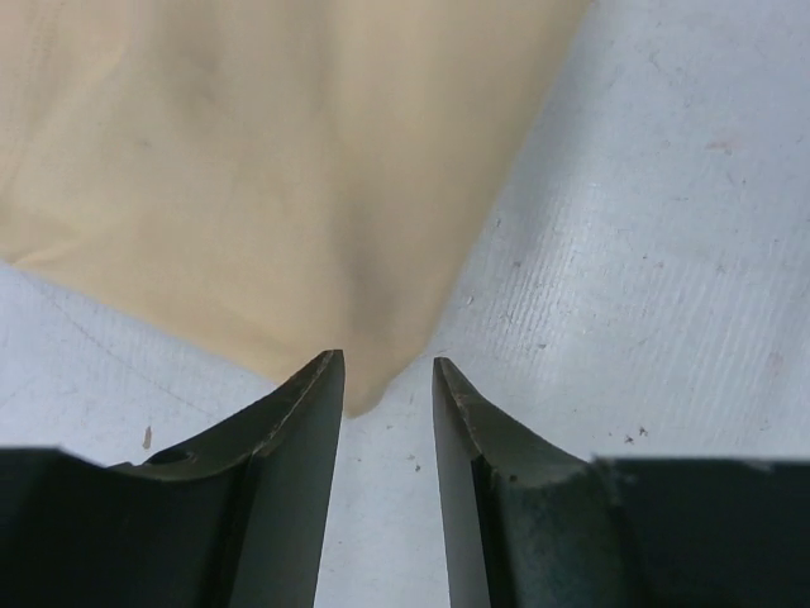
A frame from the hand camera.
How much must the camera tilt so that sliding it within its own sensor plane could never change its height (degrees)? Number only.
13
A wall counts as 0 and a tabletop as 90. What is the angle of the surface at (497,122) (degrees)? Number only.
88
